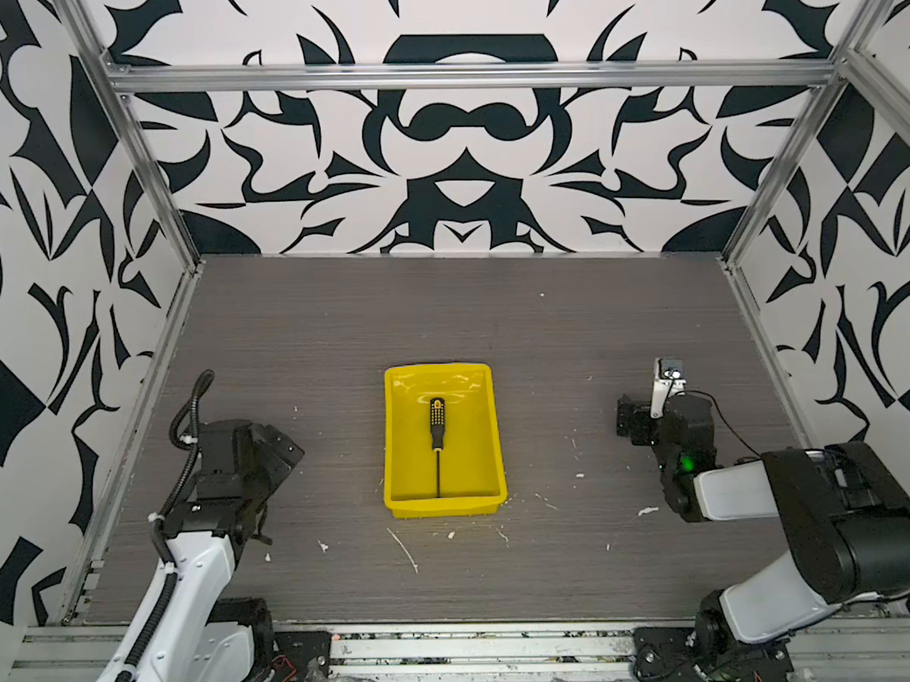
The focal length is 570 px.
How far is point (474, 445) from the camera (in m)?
0.95
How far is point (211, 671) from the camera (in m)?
0.56
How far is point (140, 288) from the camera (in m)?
1.10
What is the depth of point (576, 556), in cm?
85.6
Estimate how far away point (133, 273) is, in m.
1.08
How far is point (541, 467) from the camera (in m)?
0.93
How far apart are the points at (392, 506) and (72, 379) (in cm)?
54.1
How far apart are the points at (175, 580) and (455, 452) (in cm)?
50.3
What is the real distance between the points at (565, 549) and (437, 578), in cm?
19.5
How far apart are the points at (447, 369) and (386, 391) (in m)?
0.11
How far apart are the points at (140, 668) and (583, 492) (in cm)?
66.1
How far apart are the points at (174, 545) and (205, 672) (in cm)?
12.7
